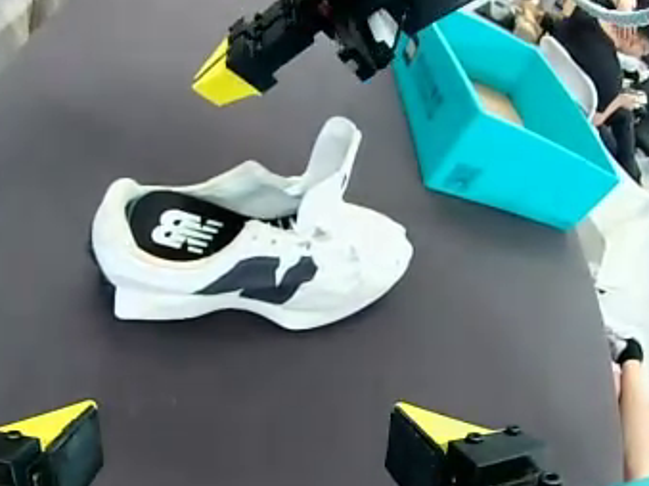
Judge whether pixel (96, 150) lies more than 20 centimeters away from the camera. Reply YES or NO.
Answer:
YES
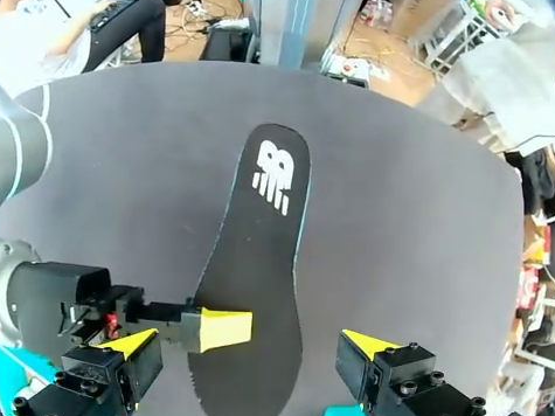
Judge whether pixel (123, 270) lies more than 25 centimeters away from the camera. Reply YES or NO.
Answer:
YES
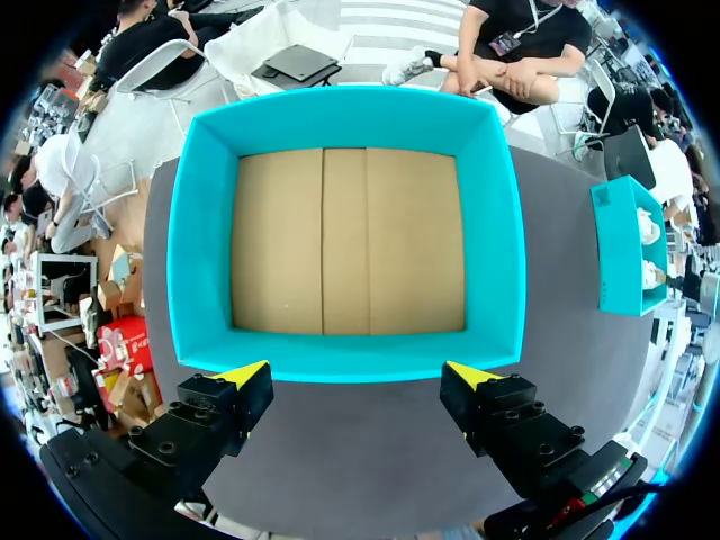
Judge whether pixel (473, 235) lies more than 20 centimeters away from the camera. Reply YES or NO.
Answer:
YES
